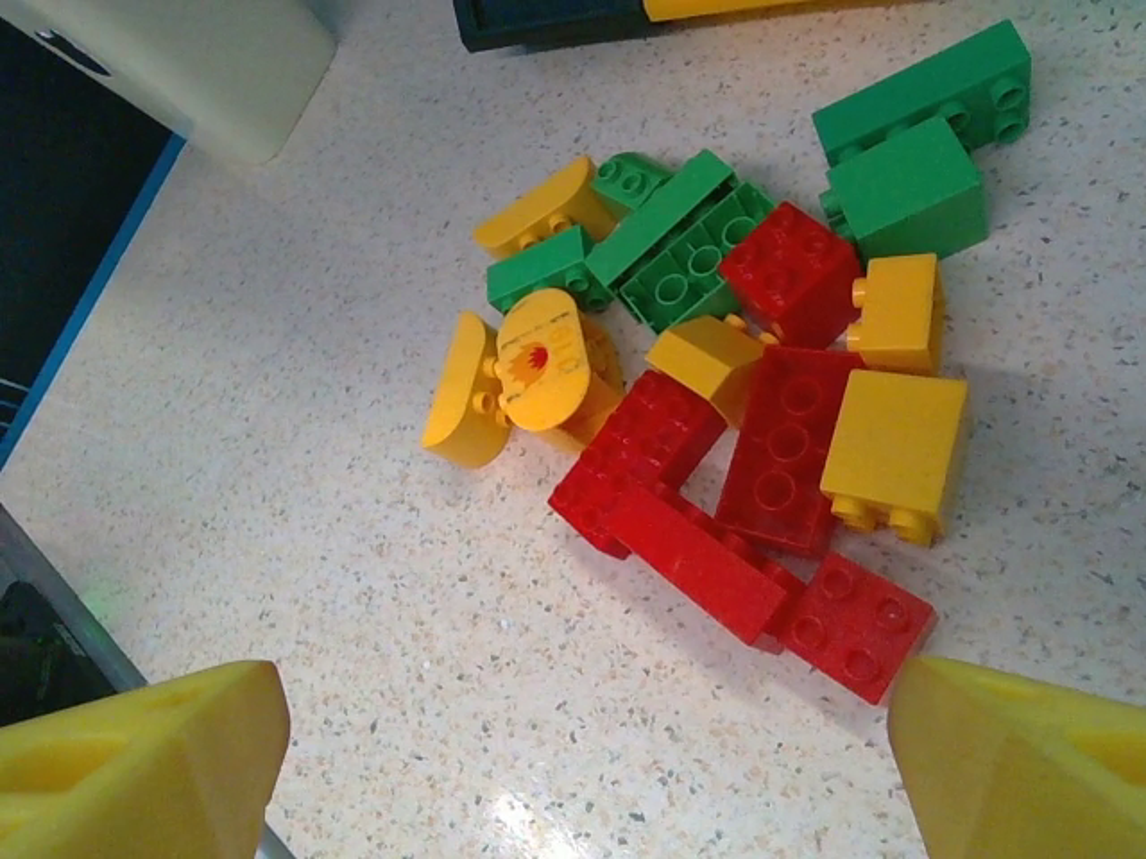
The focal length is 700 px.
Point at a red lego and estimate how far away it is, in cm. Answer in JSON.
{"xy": [774, 501], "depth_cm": 21.7}
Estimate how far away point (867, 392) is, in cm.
20.3
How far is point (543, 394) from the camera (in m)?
0.27
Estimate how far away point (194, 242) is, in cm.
54.4
